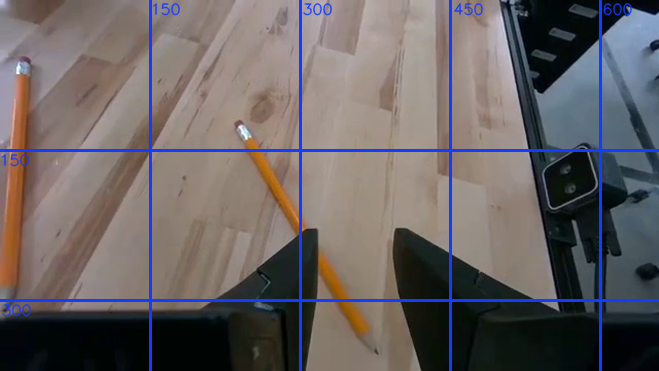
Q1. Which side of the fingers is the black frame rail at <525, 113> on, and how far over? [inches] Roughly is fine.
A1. 7 right

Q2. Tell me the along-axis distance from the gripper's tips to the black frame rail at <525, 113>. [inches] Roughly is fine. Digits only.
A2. 10

